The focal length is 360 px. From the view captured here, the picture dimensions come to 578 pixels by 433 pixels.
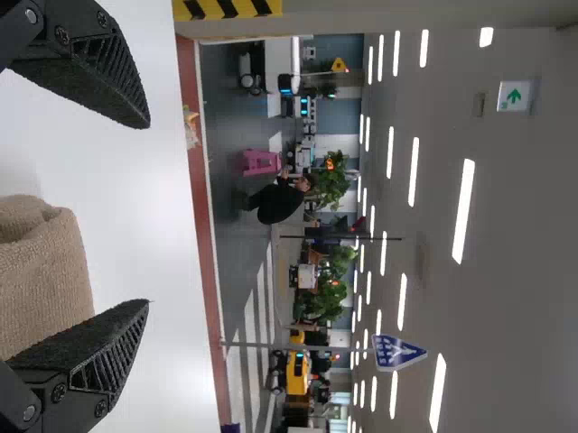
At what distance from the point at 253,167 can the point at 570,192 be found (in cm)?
340.7

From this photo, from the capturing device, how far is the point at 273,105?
714.5cm

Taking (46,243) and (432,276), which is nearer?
(46,243)

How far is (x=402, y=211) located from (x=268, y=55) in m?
4.64

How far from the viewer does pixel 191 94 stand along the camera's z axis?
110.34 inches

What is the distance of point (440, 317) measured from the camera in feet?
16.71

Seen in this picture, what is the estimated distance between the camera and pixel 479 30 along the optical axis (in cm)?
381.1

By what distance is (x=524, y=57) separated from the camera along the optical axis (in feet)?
9.65

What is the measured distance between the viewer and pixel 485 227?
3699 millimetres

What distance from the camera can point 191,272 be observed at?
62.1 centimetres

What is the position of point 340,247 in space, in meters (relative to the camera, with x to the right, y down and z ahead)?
(1.759, 1.160, 11.906)

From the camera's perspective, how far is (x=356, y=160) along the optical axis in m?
10.97

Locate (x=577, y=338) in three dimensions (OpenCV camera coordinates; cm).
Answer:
(193.0, 84.1, 234.5)

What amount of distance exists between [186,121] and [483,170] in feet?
10.33

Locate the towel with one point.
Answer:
[40, 279]

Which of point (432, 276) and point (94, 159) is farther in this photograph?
point (432, 276)

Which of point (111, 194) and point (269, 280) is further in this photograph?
point (269, 280)

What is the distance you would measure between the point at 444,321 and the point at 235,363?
9.554ft
